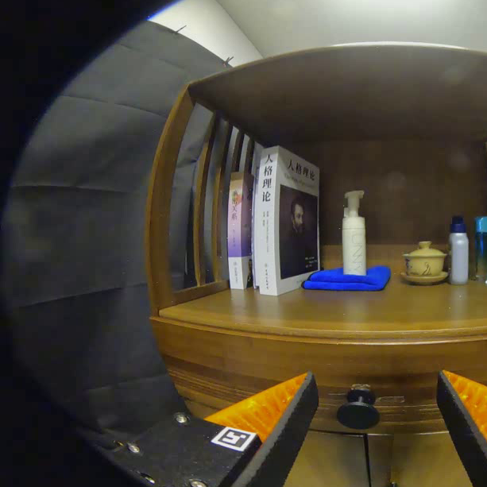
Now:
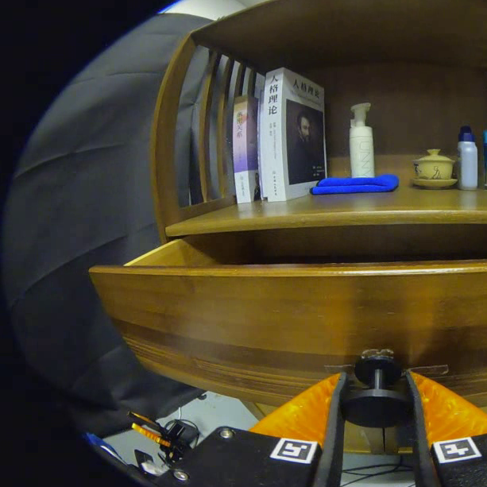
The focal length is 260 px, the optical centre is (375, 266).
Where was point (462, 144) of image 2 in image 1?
[454, 236]
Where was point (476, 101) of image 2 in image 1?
[469, 178]
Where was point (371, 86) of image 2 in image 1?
[366, 163]
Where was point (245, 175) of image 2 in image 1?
[238, 260]
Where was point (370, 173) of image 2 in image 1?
[361, 269]
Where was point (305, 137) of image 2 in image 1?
[298, 227]
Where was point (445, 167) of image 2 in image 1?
[436, 262]
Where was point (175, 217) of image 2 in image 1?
[168, 300]
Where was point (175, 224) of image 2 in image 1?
[169, 308]
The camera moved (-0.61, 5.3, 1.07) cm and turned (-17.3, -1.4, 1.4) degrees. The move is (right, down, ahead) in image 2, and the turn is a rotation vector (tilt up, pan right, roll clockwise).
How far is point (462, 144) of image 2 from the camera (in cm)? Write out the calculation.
In image 1: (454, 236)
Lens distortion: too large to triangulate
Depth ≈ 39.7 cm
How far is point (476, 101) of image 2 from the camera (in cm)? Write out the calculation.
In image 1: (469, 178)
Lens distortion: too large to triangulate
Depth ≈ 44.8 cm
